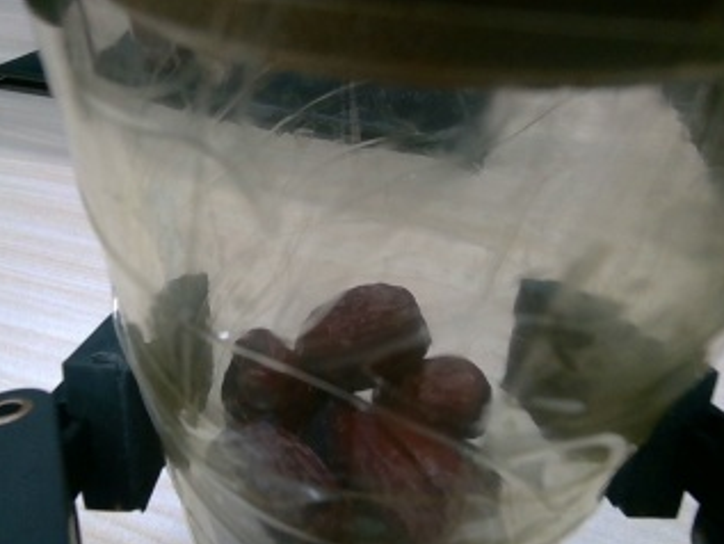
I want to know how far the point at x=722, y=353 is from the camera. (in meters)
The photo places the point at x=722, y=353 at a depth of 0.214 meters.

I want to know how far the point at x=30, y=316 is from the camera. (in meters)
The photo places the point at x=30, y=316 at a depth of 0.193 meters.

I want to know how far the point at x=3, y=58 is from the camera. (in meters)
The photo places the point at x=3, y=58 at a depth of 0.431 meters.

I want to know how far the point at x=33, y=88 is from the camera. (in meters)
The photo places the point at x=33, y=88 at a depth of 0.366 meters.

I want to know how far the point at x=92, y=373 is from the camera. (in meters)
The photo places the point at x=92, y=373 at a depth of 0.065 meters.

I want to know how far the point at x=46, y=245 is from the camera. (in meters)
The photo places the point at x=46, y=245 at a depth of 0.228 meters.

